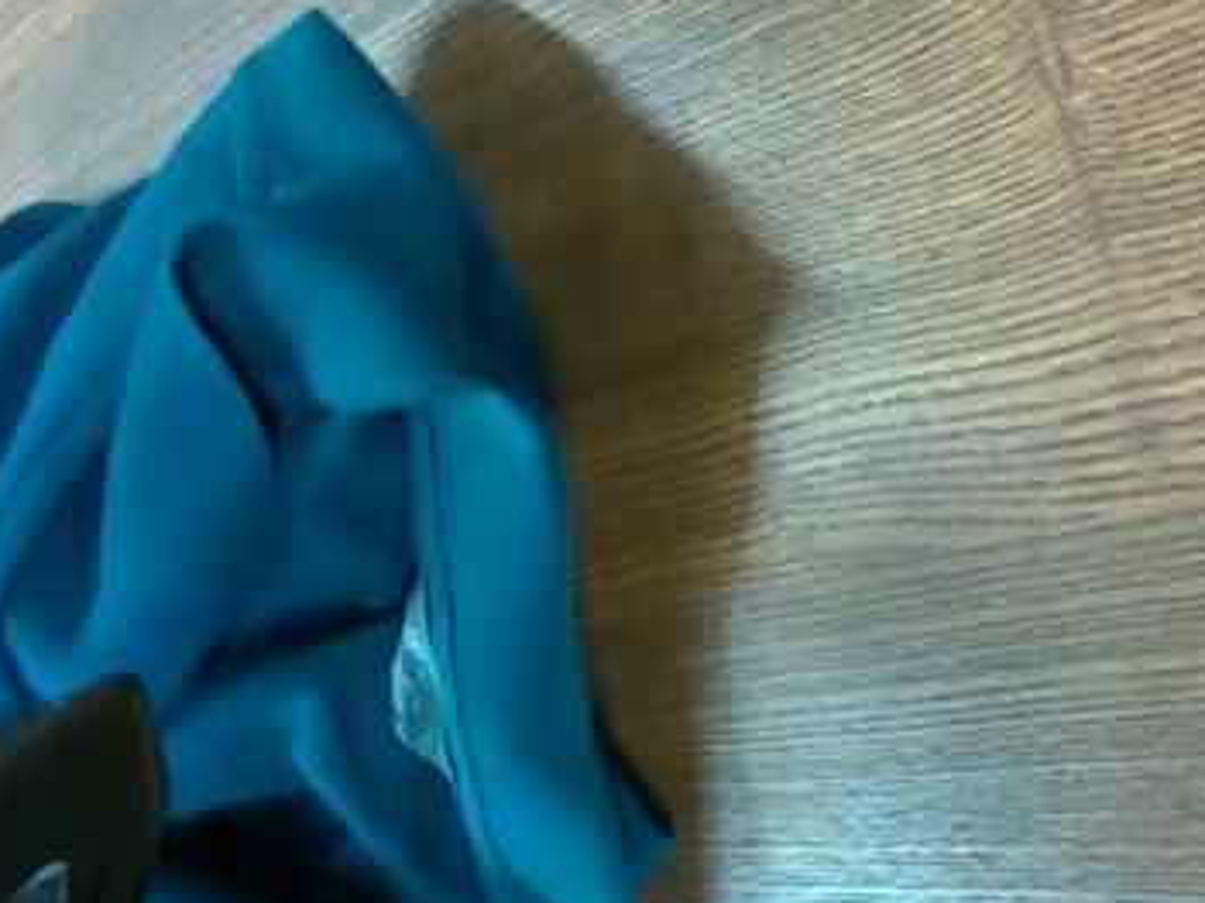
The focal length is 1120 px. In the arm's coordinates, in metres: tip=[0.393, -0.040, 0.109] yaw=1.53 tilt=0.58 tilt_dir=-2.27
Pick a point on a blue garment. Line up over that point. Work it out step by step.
Blue garment: pixel (149, 434)
Spot straight below the gripper: (1031, 468)
Gap right in the image: about -0.151 m
Gap up in the image: about 0.003 m
Image right, in the arm's axes = (cos(yaw), sin(yaw)) = (cos(1.53), sin(1.53)) = (0.041, 0.999)
Image up, in the arm's axes = (-sin(yaw), cos(yaw)) = (-0.999, 0.041)
Move = gap right * image right + gap up * image up = -0.151 * (0.041, 0.999) + 0.003 * (-0.999, 0.041) = (-0.009, -0.151) m
New position = tip + move = (0.393, -0.040) + (-0.009, -0.151) = (0.384, -0.191) m
Length of the move = sqrt((-0.009)^2 + (-0.151)^2) = 0.151 m
Lined up already (within 0.02 m)? 0.151 >= 0.02, so no
